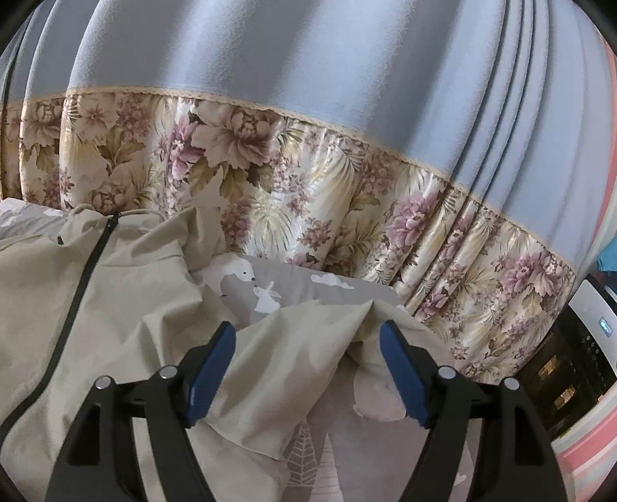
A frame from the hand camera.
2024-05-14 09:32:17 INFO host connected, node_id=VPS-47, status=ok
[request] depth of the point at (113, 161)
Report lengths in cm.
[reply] 34.5 cm
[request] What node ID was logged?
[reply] The logged node ID is VPS-47.
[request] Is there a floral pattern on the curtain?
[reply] Yes, the curtain has a floral pattern.
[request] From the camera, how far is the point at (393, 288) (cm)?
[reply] 47.2 cm
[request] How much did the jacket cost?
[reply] Can't tell from the photo.
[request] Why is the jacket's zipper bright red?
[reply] It isn't red; it's black.
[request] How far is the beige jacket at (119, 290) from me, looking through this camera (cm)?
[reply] 20.0 cm
